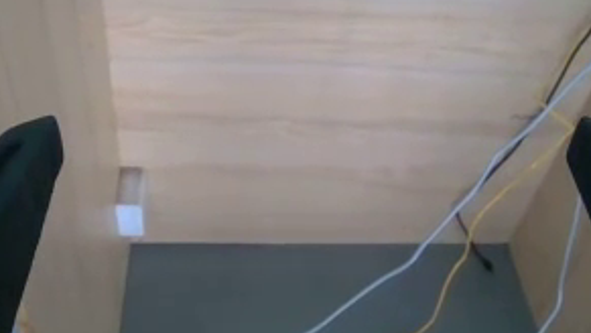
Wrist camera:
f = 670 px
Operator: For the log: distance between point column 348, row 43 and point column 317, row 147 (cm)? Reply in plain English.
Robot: The real-world distance between point column 348, row 43 and point column 317, row 147 is approximately 20.2 centimetres.
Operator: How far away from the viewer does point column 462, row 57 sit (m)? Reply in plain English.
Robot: Point column 462, row 57 lies at roughly 1.005 metres from the camera.
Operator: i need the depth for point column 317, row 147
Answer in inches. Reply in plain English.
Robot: The depth of point column 317, row 147 is 43.5 inches.
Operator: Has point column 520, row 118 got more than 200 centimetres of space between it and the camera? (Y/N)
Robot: N
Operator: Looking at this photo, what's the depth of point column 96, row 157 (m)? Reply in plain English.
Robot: The distance between the lens and point column 96, row 157 is 0.873 metres.
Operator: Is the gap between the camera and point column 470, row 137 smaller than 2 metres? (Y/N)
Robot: Y
